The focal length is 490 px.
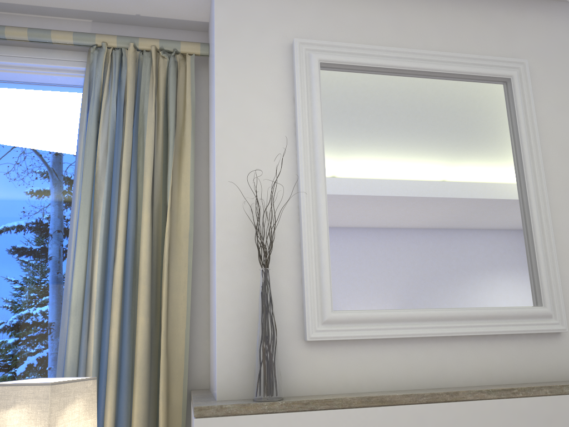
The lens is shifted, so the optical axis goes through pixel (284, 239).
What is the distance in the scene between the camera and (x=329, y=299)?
1.39m

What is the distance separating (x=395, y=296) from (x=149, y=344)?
80 cm

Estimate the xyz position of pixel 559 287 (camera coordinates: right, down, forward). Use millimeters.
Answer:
(869, 151, 1556)

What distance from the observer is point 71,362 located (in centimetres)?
154

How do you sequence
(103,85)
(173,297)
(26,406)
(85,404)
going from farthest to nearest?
1. (103,85)
2. (173,297)
3. (85,404)
4. (26,406)

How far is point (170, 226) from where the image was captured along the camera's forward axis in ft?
5.59

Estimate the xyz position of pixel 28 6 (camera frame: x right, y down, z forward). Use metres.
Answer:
(-0.93, -0.84, 1.78)

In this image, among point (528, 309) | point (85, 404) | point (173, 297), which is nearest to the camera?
point (85, 404)

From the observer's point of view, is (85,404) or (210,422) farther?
(85,404)

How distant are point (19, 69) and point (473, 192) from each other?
1.66 m

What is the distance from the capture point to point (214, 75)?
1.51m

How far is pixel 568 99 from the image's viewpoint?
69.3 inches

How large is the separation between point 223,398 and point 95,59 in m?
1.28

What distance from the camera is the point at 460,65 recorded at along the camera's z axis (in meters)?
1.66

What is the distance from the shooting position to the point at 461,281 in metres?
1.52

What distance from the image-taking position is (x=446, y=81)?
1.66 m

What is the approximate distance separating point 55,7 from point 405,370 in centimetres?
174

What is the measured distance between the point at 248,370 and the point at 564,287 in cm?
106

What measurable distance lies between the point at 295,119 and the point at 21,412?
109 centimetres

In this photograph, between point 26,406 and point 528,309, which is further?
point 528,309

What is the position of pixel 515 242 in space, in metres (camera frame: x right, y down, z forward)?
(0.75, 0.01, 1.59)

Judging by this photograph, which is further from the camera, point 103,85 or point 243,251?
point 103,85

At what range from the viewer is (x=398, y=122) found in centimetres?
159
